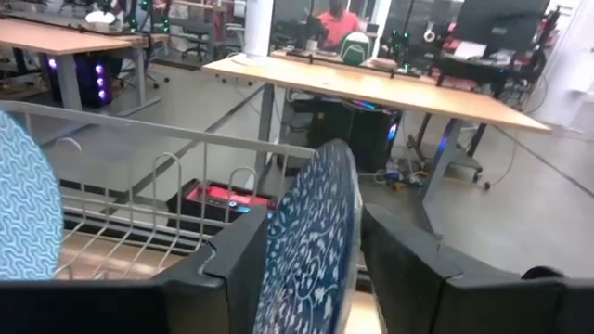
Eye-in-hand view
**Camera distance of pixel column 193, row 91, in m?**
3.76 metres

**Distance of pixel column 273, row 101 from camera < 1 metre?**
no

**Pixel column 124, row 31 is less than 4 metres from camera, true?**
yes

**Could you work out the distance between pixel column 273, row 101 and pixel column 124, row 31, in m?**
1.80 metres

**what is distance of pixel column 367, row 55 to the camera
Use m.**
2.20 metres

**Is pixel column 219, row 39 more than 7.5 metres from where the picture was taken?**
no

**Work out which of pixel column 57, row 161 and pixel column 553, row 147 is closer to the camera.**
pixel column 57, row 161

